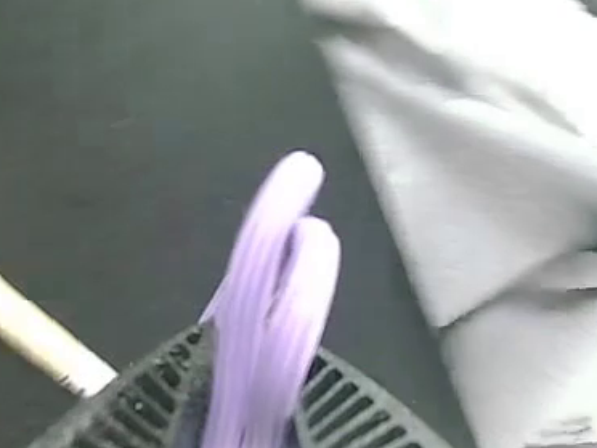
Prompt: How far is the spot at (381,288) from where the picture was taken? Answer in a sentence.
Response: The distance between the lens and the spot at (381,288) is 51.2 cm.

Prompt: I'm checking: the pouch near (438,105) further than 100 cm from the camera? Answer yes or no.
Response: no

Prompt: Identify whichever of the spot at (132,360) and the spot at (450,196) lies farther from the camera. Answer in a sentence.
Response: Seen from the camera, of the spot at (132,360) and the spot at (450,196) the further one is the spot at (450,196).

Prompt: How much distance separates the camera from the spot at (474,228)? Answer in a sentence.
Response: From the lens, the spot at (474,228) is about 53.8 cm away.

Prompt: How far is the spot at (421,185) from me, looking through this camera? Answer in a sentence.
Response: The depth of the spot at (421,185) is 54.2 cm.

